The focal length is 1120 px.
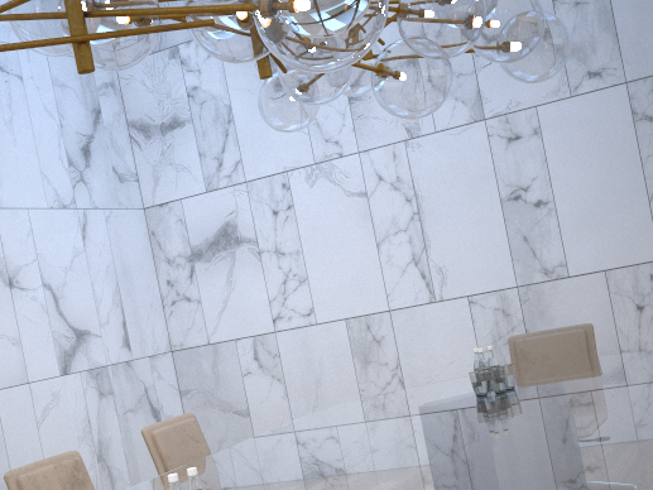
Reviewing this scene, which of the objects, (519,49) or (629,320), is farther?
(629,320)

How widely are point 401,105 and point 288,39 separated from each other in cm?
167

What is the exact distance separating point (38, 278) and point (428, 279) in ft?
9.62

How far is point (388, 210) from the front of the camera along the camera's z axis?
28.7ft

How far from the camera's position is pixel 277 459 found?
14.2 feet

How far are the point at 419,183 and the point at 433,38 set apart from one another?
4976 millimetres

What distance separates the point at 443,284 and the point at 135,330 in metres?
2.52

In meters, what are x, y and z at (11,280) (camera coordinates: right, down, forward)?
(-2.21, 0.25, 7.73)

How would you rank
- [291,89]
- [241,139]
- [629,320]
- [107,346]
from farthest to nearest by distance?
[241,139]
[107,346]
[629,320]
[291,89]

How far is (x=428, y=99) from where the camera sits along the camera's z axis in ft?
13.0

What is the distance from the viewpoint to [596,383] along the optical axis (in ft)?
16.1

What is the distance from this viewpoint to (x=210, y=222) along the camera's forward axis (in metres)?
9.33

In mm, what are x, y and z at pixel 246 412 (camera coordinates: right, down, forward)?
(-661, 1393, 9247)

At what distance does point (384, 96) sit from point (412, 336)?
4.89 m

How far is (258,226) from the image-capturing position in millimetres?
9162

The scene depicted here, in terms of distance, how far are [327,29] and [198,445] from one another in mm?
3425

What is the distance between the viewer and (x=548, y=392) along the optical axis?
4.92 m

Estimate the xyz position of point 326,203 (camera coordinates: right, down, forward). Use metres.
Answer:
(-0.01, -0.32, 8.93)

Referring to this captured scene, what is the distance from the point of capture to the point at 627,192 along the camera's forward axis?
808 centimetres

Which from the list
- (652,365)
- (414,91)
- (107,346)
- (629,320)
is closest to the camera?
(414,91)

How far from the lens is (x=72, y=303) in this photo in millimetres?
8326

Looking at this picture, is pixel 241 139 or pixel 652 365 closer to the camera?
pixel 652 365

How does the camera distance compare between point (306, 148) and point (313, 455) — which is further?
point (306, 148)
